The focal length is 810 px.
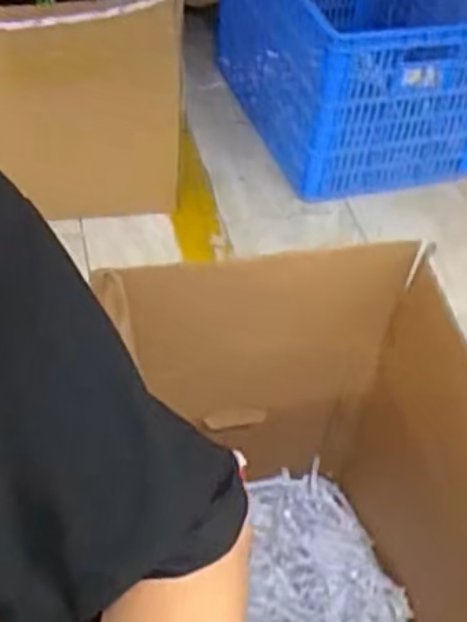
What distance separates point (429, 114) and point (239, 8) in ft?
1.714

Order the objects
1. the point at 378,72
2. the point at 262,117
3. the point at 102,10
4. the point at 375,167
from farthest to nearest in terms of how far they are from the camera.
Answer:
the point at 262,117 > the point at 375,167 > the point at 378,72 > the point at 102,10

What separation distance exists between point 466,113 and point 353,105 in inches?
9.92

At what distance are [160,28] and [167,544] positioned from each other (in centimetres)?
121.3

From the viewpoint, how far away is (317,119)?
1.809m

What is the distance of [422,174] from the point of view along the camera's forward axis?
5.970 feet

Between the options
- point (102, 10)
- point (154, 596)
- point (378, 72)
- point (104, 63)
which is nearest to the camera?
point (154, 596)

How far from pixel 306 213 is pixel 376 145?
22.0cm

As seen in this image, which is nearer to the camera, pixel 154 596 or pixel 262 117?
pixel 154 596

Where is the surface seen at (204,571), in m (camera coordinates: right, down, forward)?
(-0.012, 0.108, 0.332)

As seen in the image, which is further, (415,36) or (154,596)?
(415,36)

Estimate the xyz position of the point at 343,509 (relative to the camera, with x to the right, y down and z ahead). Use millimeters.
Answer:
(158, 285, 1146)

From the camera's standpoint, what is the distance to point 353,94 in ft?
5.485

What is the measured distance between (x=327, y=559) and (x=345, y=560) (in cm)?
2.4

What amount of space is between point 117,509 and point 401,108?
1491 mm

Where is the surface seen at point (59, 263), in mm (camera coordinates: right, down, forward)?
(-63, -17, 296)

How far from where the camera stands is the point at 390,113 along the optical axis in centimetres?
167.6

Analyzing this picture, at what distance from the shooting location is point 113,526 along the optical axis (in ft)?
1.024

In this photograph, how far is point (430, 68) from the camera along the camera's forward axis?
1583mm

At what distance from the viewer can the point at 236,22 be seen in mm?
1913

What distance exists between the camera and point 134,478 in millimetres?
319

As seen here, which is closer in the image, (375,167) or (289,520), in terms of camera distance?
(289,520)

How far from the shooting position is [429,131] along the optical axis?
1743 millimetres
